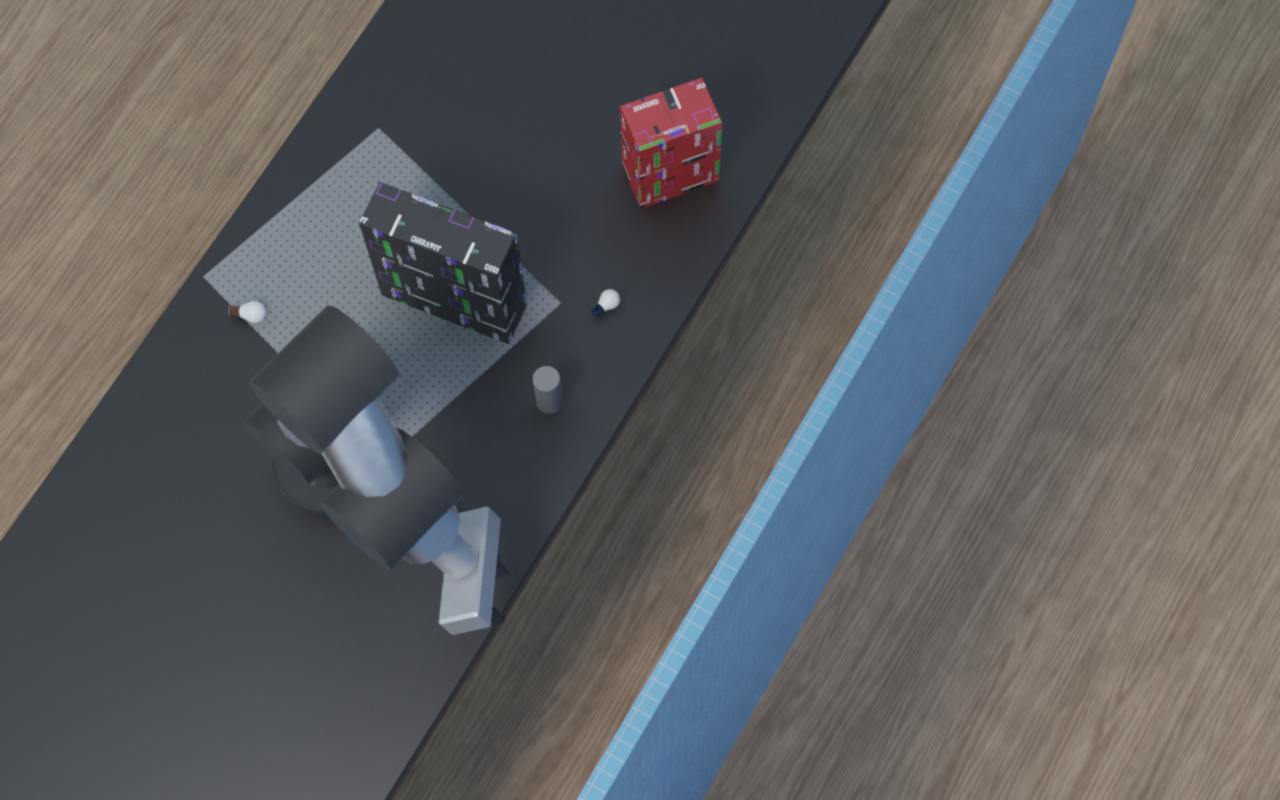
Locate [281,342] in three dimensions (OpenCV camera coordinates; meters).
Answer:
(-0.431, -0.069, 2.645)

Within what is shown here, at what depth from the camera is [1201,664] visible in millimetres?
3140

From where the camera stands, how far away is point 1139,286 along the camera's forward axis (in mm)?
3337

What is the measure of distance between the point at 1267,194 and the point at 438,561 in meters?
1.666

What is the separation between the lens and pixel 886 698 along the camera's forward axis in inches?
123.15

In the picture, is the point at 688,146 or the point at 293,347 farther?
the point at 688,146

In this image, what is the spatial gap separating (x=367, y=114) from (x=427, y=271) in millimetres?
325

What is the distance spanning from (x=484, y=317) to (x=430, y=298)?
0.071 m

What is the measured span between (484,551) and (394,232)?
381 mm

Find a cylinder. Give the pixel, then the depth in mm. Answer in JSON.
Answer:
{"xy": [548, 389], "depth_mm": 2536}

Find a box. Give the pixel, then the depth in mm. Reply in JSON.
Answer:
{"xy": [445, 262], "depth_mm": 2467}

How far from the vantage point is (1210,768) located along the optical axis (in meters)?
3.090

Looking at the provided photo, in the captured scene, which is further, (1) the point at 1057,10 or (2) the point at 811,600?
(2) the point at 811,600

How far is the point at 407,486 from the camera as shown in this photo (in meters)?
2.208

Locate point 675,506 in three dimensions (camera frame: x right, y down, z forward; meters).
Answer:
(0.052, 0.156, 3.227)

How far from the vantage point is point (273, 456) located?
245.2cm

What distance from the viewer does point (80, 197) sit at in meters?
3.405

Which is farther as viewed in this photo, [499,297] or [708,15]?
[708,15]

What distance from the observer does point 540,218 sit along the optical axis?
8.849 ft
